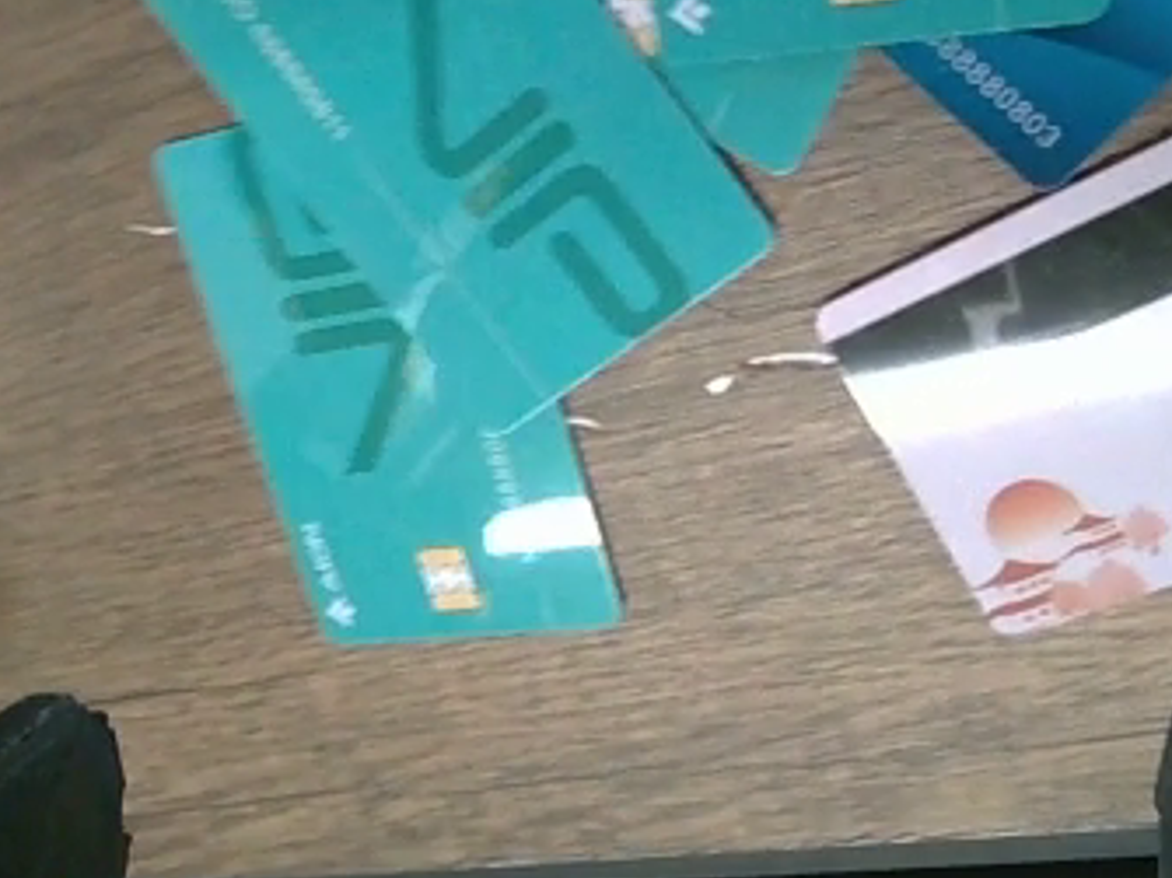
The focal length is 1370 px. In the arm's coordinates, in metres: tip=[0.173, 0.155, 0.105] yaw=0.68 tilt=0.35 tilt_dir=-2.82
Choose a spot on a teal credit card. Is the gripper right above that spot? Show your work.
Teal credit card: pixel (428, 522)
Where the gripper would land: (874, 344)
Offset right in the image: about -0.068 m
Offset up in the image: about -0.038 m
Image right, in the arm's axes = (cos(yaw), sin(yaw)) = (cos(0.68), sin(0.68)) = (0.778, 0.629)
Image up, in the arm's axes = (-sin(yaw), cos(yaw)) = (-0.629, 0.778)
Move = offset right * image right + offset up * image up = -0.068 * (0.778, 0.629) + (-0.038) * (-0.629, 0.778) = (-0.029, -0.072) m
New position = tip + move = (0.173, 0.155) + (-0.029, -0.072) = (0.144, 0.083) m
Length of the move = sqrt((-0.029)^2 + (-0.072)^2) = 0.078 m
Lined up (within 0.02 m)? 0.078 >= 0.02, so no
